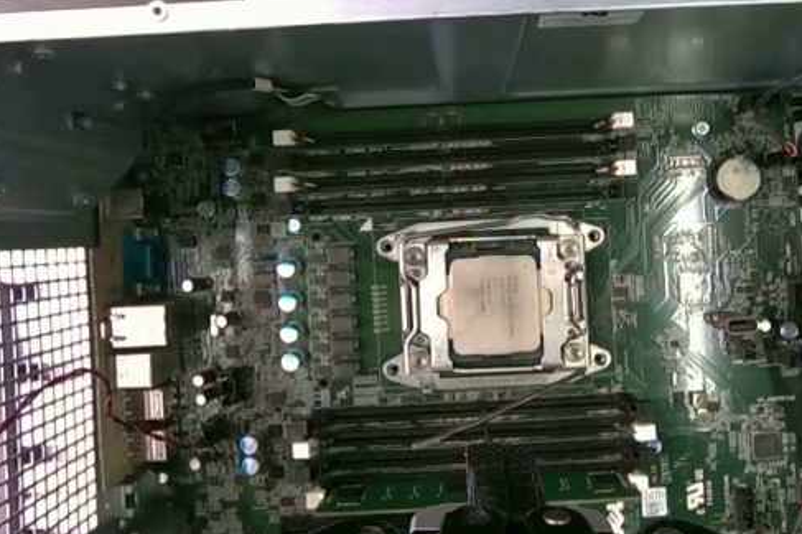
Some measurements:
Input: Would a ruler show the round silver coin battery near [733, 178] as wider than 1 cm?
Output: Yes.
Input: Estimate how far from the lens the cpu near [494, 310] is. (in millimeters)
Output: About 289 mm.
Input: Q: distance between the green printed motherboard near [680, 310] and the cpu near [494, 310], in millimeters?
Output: About 86 mm.
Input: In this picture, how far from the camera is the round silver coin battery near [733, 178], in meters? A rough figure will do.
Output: About 0.29 m.
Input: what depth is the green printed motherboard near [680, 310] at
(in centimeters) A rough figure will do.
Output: About 30 cm.
